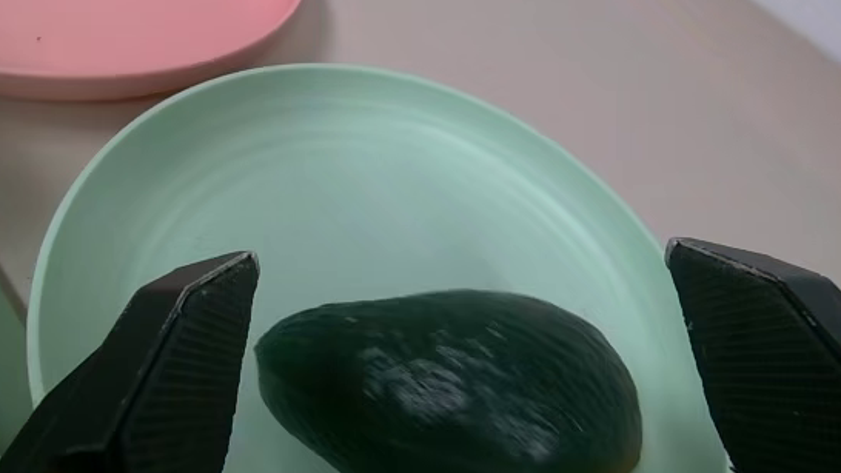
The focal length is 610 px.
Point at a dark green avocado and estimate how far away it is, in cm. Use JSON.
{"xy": [459, 412], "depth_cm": 11.6}
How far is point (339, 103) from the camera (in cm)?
21.9
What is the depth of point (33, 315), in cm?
12.1
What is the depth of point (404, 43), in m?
0.277
